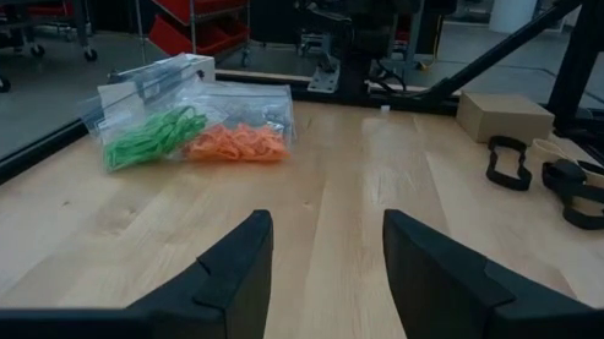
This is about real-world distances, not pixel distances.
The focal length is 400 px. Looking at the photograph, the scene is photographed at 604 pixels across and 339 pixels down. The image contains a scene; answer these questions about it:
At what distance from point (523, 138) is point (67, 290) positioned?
608mm

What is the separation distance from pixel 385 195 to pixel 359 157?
0.330 feet

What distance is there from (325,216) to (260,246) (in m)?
0.326

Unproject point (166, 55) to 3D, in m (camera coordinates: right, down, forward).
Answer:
(-1.169, -0.979, 3.357)

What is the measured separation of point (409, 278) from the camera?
0.089 metres

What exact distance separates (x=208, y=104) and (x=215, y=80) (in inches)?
7.22

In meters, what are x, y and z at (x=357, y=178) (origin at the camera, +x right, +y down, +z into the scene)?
(0.067, 0.010, 0.485)

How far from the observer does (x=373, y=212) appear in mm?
419

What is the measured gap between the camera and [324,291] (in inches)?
12.31

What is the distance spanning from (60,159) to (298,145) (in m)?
0.306

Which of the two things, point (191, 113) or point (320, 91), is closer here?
point (191, 113)

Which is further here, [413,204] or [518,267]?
[413,204]

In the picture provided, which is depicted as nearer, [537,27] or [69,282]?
[69,282]

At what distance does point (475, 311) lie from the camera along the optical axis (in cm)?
6.4

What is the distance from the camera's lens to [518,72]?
3.657 metres

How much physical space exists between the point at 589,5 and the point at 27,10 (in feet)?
14.921

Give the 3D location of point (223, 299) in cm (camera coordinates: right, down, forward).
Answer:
(-1.2, 2.0, 6.2)

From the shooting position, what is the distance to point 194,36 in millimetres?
3049

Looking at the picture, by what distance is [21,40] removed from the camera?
152.71 inches

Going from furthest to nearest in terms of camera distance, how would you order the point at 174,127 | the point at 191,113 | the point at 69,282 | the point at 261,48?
the point at 261,48 → the point at 191,113 → the point at 174,127 → the point at 69,282

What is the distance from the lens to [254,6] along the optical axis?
3.953m

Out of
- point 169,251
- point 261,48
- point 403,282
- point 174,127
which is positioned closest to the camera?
point 403,282

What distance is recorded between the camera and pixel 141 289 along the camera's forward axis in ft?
0.991
